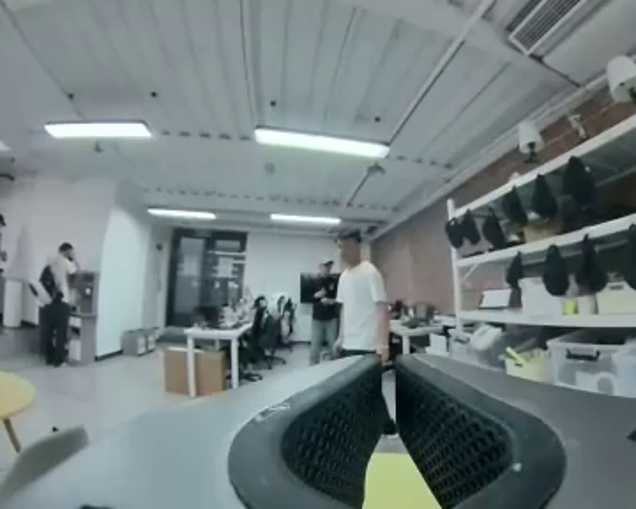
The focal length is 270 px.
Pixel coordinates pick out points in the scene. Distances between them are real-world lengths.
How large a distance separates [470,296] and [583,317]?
1.87 meters

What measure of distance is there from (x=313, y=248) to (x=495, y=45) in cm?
494.5

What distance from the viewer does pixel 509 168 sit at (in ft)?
6.75

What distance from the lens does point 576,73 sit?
98.6cm

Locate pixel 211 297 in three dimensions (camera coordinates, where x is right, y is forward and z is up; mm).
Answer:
(-2231, 5619, -911)

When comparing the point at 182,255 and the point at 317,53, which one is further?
the point at 182,255

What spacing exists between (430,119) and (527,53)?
1.28m

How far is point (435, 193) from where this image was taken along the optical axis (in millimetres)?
3298

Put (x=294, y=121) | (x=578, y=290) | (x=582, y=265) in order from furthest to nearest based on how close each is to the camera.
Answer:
1. (x=294, y=121)
2. (x=578, y=290)
3. (x=582, y=265)

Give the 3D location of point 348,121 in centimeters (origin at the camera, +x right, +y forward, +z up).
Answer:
(27.0, 245.9, 133.2)

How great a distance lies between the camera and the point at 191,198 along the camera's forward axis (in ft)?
15.75

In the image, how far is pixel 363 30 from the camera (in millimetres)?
1435

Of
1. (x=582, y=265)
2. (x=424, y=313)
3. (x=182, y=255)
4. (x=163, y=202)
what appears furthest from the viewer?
(x=182, y=255)

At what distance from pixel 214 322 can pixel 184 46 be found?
2848 mm

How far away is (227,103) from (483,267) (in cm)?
306.8

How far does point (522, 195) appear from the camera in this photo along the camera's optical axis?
4.428 feet

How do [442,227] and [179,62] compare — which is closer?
[179,62]

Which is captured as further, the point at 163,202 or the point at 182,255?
the point at 182,255

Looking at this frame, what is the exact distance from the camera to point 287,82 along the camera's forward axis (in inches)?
79.03

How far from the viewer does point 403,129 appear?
2509 mm

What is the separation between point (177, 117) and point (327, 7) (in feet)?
6.37

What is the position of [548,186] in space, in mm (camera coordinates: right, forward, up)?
(1213, 1051, 346)

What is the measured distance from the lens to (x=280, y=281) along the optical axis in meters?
5.64
